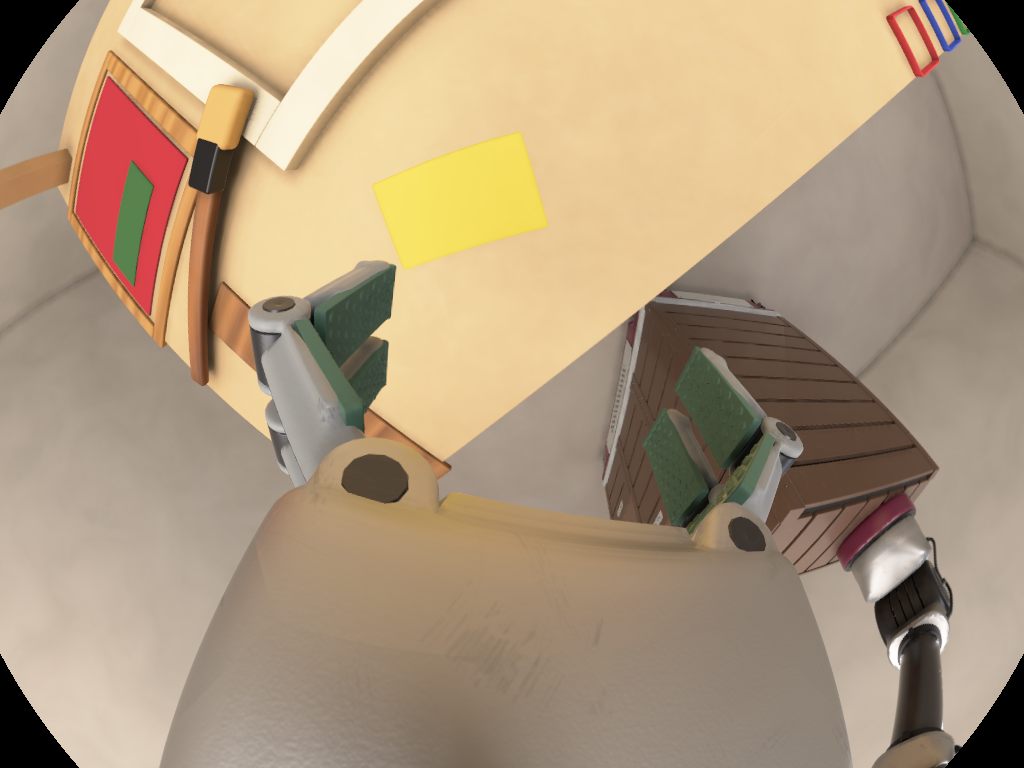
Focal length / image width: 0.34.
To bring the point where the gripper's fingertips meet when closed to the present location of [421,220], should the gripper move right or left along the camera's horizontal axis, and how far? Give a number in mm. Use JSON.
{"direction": "left", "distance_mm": 88}

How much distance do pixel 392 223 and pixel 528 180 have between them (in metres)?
0.125

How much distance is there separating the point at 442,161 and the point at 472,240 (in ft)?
0.248

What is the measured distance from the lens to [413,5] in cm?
14.9

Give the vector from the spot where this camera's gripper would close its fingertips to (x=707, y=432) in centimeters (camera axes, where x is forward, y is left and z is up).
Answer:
(-2.6, -5.6, -2.4)

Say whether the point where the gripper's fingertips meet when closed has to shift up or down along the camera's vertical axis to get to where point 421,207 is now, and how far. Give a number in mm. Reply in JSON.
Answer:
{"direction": "up", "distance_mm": 145}

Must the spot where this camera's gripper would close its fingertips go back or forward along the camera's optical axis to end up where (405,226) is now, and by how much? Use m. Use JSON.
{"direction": "forward", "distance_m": 0.149}

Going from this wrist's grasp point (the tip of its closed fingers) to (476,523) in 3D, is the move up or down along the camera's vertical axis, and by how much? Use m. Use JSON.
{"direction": "down", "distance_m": 0.024}

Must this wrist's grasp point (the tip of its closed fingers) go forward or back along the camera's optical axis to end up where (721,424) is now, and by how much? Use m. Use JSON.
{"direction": "back", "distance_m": 0.032}

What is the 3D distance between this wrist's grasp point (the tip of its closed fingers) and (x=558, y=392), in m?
1.139

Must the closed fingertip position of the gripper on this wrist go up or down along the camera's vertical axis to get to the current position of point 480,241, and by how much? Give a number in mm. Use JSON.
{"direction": "up", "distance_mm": 116}

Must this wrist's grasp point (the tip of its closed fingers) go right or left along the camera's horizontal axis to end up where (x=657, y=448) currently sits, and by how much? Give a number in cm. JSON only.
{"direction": "right", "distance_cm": 5.0}

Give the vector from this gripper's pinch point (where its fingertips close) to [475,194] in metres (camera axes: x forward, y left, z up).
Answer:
(0.133, 0.040, 0.151)

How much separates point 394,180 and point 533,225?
128 mm

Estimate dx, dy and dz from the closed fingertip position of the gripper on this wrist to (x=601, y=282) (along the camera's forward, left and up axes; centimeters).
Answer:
(17.1, -7.2, 8.4)

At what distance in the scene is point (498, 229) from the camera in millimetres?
278

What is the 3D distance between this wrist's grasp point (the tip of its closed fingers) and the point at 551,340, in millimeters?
210

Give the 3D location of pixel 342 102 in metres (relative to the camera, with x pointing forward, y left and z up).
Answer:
(0.210, 0.149, 0.247)

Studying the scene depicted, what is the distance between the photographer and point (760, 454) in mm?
67

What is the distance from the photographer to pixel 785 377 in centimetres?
55.8
